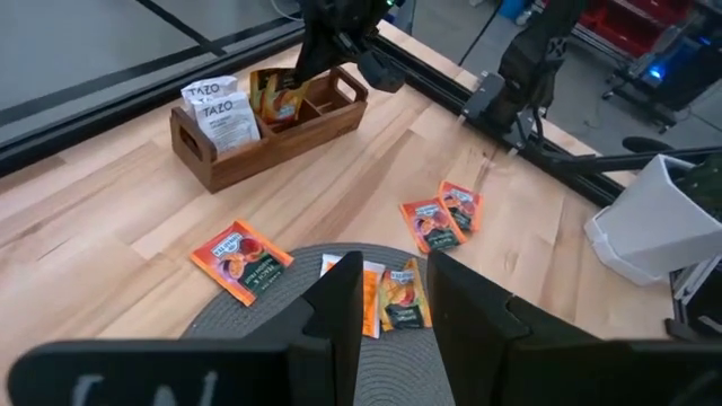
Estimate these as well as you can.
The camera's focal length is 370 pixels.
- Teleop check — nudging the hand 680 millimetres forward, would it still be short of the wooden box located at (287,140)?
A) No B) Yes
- A
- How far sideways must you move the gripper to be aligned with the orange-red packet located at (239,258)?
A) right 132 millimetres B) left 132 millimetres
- B
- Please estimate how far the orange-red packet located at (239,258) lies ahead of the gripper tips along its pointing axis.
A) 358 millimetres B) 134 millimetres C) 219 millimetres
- C
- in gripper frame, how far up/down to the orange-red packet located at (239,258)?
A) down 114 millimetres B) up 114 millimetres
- A
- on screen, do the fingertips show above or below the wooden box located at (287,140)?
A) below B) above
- A
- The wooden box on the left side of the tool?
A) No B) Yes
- B
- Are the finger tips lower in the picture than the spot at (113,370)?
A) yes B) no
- B
